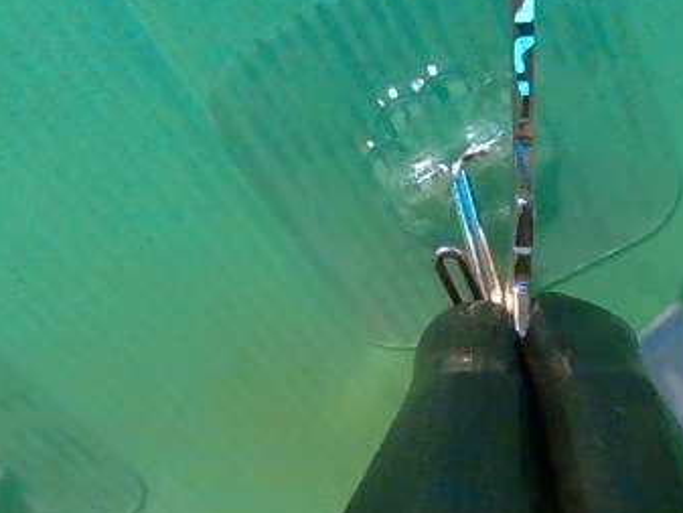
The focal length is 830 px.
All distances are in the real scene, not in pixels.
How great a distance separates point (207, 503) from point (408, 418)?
79 mm

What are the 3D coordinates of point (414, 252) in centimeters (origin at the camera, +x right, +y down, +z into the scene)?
(1.1, -0.1, 12.2)

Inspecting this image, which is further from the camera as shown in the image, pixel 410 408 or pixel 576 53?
pixel 576 53

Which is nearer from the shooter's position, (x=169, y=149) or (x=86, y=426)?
(x=169, y=149)

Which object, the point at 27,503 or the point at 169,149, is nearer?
the point at 169,149

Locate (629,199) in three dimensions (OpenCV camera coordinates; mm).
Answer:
(43, -9, 118)

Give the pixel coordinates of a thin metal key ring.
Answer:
[523, 86]

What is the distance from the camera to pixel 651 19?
4.17 inches

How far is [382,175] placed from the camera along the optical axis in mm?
116

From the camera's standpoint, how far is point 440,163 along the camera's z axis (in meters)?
0.115

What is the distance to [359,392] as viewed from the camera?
0.444ft

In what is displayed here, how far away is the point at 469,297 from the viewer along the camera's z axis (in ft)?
0.421

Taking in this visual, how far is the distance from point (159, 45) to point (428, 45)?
0.111 ft

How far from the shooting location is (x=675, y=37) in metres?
0.107

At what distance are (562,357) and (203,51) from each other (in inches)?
2.34

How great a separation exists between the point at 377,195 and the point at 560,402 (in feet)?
0.167

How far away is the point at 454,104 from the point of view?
0.111m

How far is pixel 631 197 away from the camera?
4.64 inches
